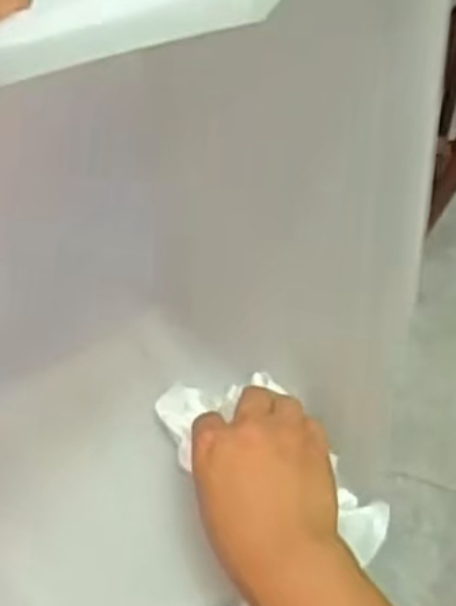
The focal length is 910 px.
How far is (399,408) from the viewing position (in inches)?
57.27

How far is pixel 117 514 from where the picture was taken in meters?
0.57

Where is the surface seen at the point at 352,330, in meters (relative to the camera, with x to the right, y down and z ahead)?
(0.066, 0.015, 0.498)

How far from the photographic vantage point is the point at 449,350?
1463mm

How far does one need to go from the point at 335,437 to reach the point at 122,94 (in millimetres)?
269

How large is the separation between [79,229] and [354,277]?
0.796 ft

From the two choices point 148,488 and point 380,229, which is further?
point 148,488

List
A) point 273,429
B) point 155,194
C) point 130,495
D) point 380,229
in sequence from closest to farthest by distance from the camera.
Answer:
1. point 380,229
2. point 273,429
3. point 130,495
4. point 155,194

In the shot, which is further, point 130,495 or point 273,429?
point 130,495

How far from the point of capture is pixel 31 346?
0.65 m

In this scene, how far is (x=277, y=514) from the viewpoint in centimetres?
46.4

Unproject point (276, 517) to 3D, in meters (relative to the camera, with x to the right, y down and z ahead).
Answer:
(0.023, 0.108, 0.463)

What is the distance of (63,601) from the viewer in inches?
20.96

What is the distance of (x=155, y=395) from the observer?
0.63 m

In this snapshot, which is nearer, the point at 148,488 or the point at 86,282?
the point at 148,488

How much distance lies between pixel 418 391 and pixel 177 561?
38.10 inches

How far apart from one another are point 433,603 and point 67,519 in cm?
84.3

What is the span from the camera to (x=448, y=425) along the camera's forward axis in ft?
4.75

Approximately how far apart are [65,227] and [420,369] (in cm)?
93.5

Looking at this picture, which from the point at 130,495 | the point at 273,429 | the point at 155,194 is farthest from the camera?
the point at 155,194

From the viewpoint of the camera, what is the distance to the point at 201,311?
0.65 metres

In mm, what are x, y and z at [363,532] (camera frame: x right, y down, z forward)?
(74, 128, 519)

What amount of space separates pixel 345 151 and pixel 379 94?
1.75 inches
